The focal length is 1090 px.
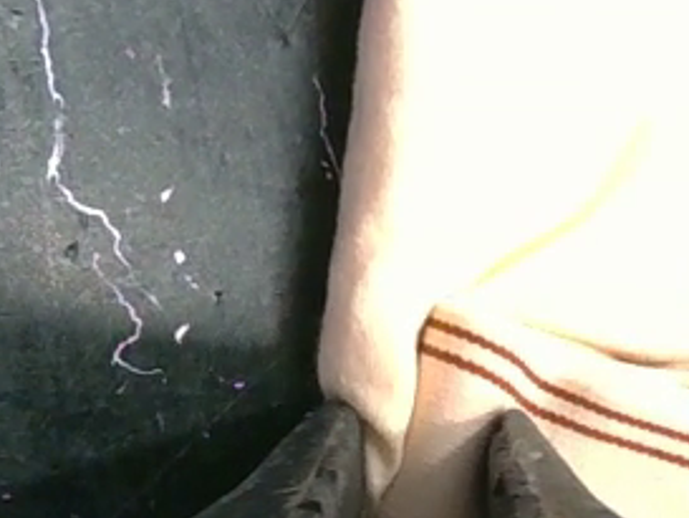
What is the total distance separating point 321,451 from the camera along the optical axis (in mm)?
123

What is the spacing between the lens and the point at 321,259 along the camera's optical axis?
0.14m

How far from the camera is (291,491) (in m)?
0.11

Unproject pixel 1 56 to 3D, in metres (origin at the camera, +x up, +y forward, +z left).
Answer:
(0.020, 0.115, 0.035)

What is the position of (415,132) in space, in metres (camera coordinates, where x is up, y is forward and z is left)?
(0.016, 0.140, -0.009)

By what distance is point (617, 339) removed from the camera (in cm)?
16.2

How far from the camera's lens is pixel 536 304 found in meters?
0.15

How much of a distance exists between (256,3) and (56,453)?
0.06 metres

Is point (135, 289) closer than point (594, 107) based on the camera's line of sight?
Yes

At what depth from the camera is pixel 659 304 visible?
0.547 feet

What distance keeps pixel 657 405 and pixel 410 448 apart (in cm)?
3.7

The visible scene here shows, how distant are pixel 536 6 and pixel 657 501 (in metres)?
0.07

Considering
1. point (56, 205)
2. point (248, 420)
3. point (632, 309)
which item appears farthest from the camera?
point (632, 309)

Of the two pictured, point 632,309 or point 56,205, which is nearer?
point 56,205

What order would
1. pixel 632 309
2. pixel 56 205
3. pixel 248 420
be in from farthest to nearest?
pixel 632 309, pixel 248 420, pixel 56 205

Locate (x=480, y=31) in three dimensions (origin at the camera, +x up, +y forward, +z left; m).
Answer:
(0.030, 0.144, -0.018)

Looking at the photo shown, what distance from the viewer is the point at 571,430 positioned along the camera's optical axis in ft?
0.49

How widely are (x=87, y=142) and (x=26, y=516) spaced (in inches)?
1.67

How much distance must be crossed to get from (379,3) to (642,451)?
0.07 m

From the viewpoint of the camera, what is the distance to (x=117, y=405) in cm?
13.0

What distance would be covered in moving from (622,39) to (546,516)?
0.09m

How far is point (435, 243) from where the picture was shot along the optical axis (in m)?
0.14

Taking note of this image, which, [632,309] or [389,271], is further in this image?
[632,309]
